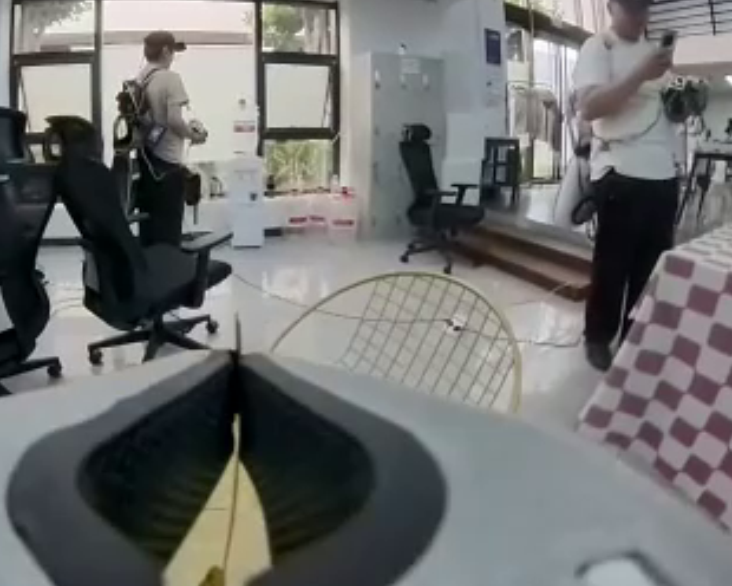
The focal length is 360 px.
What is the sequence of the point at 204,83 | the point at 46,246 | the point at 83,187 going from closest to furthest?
the point at 83,187
the point at 46,246
the point at 204,83

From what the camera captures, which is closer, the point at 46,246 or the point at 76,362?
the point at 76,362

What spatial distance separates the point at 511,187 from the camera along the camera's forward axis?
5.107m

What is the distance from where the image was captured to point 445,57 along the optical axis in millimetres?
3952

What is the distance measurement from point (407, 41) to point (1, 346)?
467.7 centimetres

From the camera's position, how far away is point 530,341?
2274 millimetres

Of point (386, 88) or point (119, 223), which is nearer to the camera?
point (119, 223)

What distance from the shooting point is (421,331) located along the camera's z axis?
2298mm

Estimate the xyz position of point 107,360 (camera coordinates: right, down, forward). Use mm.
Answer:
(-1192, 411, 1480)

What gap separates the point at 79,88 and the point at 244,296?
285.3 cm

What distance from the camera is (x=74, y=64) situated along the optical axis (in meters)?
2.243

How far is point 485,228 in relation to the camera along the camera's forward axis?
145.61 inches

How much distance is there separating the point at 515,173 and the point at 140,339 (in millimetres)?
4983

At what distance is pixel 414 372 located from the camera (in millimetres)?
1914

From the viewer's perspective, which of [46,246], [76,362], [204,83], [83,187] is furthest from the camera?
[204,83]

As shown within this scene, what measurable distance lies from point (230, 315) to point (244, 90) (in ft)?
8.503

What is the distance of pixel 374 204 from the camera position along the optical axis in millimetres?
3682

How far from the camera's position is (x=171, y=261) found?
145.0 cm

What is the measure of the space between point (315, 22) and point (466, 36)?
2139 mm

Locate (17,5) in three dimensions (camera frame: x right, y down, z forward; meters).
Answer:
(-3.366, -2.746, 1.603)

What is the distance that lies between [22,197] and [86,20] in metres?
3.305

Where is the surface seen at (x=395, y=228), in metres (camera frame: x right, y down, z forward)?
(0.326, -0.671, 3.910)

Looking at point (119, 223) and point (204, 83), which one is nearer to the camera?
point (119, 223)
